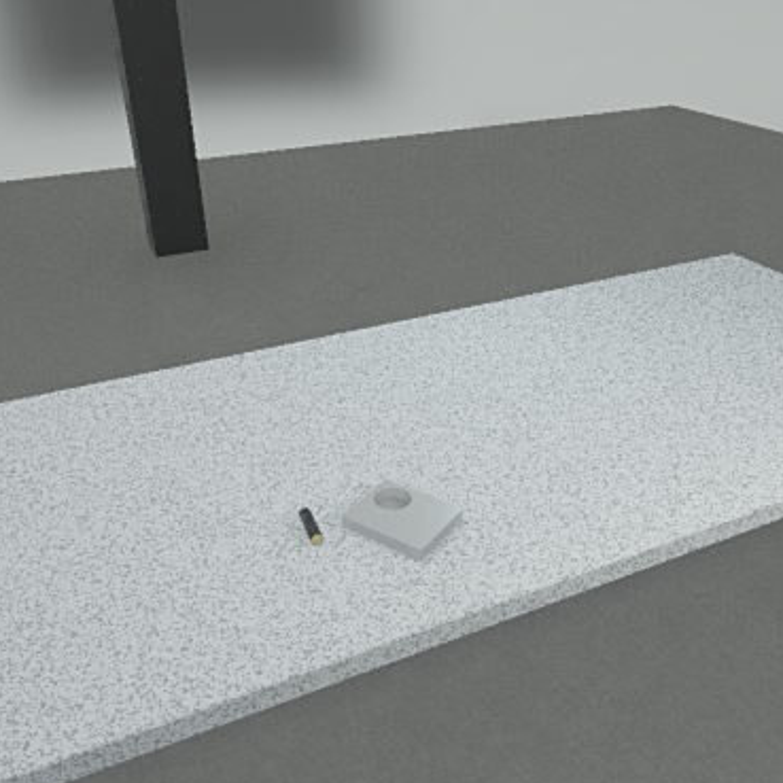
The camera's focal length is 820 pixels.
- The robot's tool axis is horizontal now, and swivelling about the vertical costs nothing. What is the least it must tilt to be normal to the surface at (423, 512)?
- About 89 deg
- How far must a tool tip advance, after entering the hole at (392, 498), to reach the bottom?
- About 1.3 centimeters
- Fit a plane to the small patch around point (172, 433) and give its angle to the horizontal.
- About 0 deg
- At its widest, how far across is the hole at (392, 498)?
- About 4.2 centimeters
